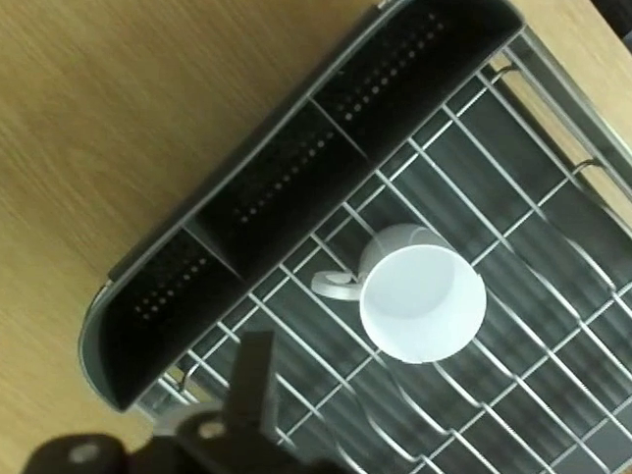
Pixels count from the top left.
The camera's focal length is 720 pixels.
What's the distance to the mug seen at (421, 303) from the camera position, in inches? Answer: 16.8in
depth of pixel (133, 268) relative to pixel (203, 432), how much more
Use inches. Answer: 11.0in
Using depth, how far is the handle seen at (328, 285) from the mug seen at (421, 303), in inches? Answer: 2.2in
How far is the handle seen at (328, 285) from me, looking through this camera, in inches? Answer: 17.0in
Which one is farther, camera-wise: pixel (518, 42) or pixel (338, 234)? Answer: Pixel (338, 234)
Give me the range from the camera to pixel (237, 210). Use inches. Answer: 19.4in
